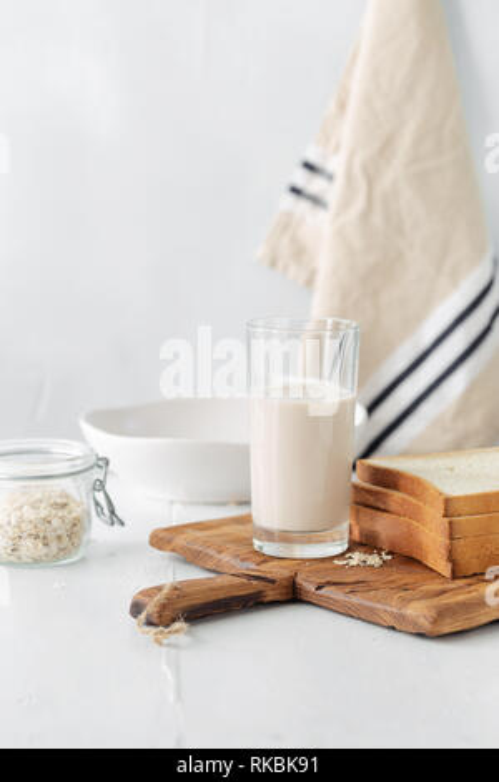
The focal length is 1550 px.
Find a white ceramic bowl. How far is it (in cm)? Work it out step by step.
Pixel: (180, 446)
Endpoints: (87, 440), (360, 426)
Span in the image = √((360 − 87)² + (440 − 426)²) = 273 px
Real span ≈ 18.9 cm
Distance = focal length × real span ÷ span in the image = 1550 × 18.9 ÷ 273 = 107.3 cm
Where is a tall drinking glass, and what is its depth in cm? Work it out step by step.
Pixel: (301, 435)
Endpoints: (300, 558), (303, 321)
Span in the image = √((303 − 300)² + (558 − 321)²) = 237 px
Real span ≈ 14.2 cm
Distance = focal length × real span ÷ span in the image = 1550 × 14.2 ÷ 237 = 92.9 cm
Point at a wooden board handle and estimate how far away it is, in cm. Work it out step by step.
Pixel: (207, 598)
Endpoints: (130, 609), (291, 584)
Span in the image = √((291 − 130)² + (609 − 584)²) = 163 px
Real span ≈ 9.0 cm
Distance = focal length × real span ÷ span in the image = 1550 × 9.0 ÷ 163 = 85.6 cm
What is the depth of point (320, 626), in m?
0.850
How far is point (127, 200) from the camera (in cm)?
127.8
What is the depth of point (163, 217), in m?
1.280
